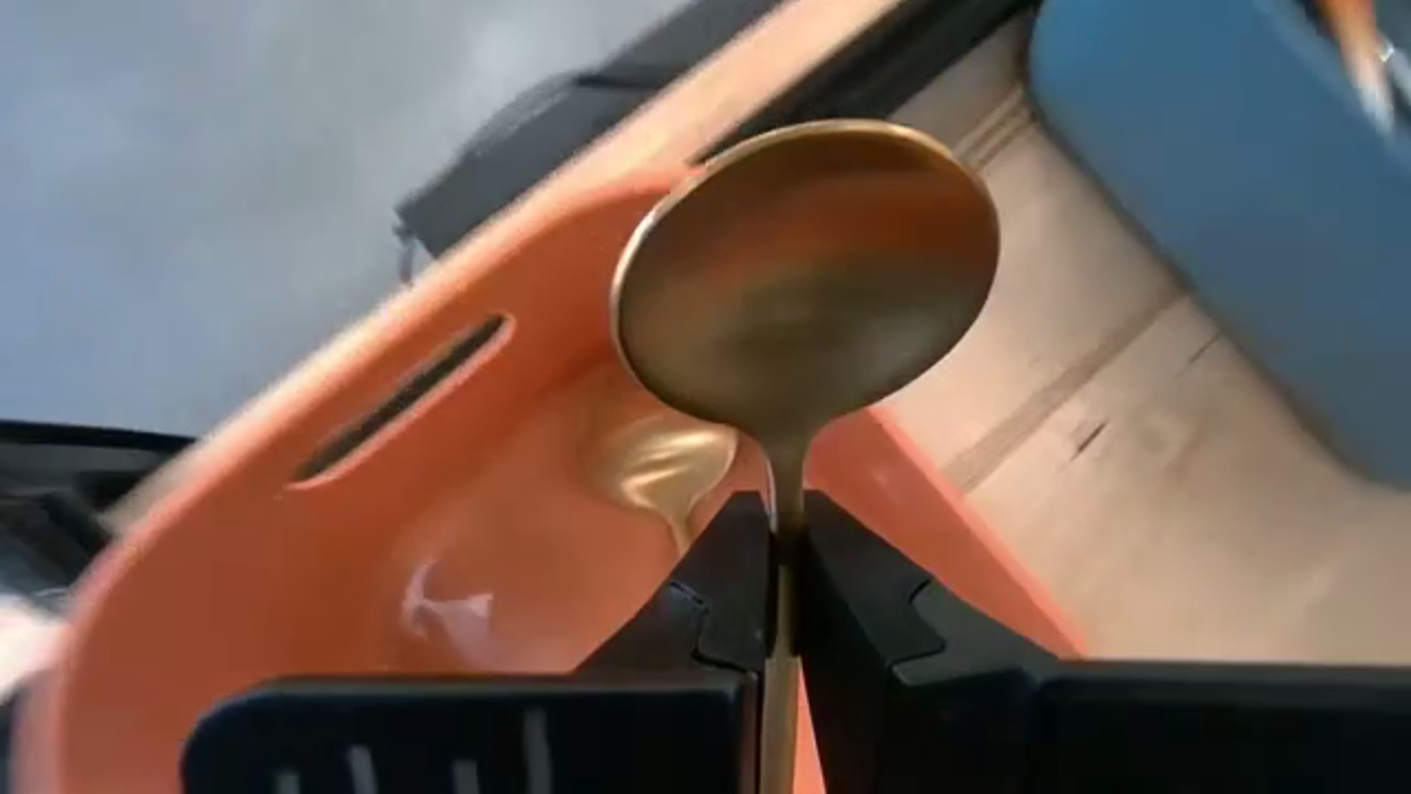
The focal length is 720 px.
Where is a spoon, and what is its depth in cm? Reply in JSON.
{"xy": [658, 453], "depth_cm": 17.6}
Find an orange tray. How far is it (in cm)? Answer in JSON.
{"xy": [272, 574], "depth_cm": 12.8}
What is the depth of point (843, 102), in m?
0.196
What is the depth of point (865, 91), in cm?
19.8
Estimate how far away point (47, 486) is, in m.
0.164
